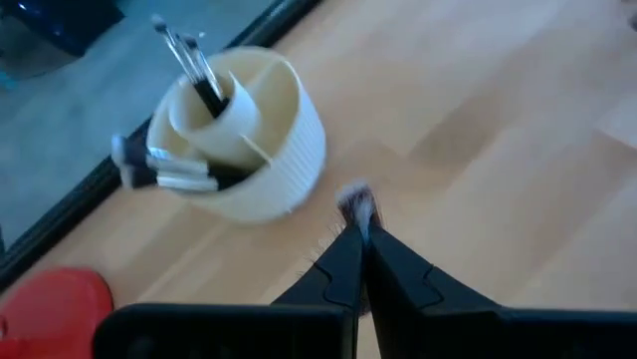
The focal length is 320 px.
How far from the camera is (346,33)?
40.1cm

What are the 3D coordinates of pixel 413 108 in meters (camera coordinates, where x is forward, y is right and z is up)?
(0.333, 0.095, 0.077)

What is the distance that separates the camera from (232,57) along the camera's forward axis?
0.974 feet

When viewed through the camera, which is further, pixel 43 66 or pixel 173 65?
pixel 43 66

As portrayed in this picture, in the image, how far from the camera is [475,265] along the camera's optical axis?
0.853 ft

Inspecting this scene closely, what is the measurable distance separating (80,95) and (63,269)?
2.040 m

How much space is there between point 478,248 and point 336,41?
0.289 meters

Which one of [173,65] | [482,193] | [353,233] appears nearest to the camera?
[353,233]

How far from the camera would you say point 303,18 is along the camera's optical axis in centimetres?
43.4

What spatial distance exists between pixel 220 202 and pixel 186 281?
0.128 metres

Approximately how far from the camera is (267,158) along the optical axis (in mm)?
244

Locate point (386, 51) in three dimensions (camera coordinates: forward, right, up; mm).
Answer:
(372, 76, 152)

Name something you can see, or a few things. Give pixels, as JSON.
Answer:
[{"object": "makeup brush", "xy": [355, 202]}]

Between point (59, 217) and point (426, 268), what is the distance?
1.542ft

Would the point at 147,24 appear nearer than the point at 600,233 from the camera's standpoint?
No

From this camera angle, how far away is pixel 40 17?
191.2cm

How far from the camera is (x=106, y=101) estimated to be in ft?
5.942

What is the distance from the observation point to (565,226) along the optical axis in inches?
9.97
